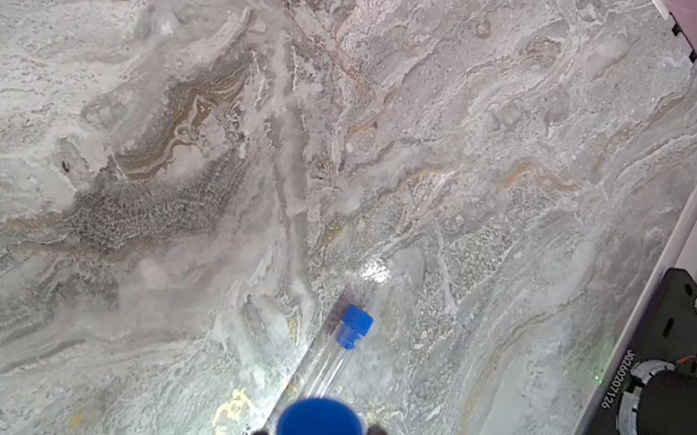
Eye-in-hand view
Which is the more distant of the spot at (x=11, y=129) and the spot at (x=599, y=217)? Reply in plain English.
Given the spot at (x=11, y=129) and the spot at (x=599, y=217), the farther one from the lens is the spot at (x=599, y=217).
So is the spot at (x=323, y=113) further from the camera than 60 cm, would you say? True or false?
False.
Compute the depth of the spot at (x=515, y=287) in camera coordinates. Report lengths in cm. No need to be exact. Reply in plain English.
In camera coordinates, the spot at (x=515, y=287) has a depth of 37 cm.
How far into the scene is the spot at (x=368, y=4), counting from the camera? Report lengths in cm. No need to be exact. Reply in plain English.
From the look of it, the spot at (x=368, y=4) is 31 cm from the camera.
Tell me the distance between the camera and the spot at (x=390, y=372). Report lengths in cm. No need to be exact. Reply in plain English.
The depth of the spot at (x=390, y=372) is 32 cm.
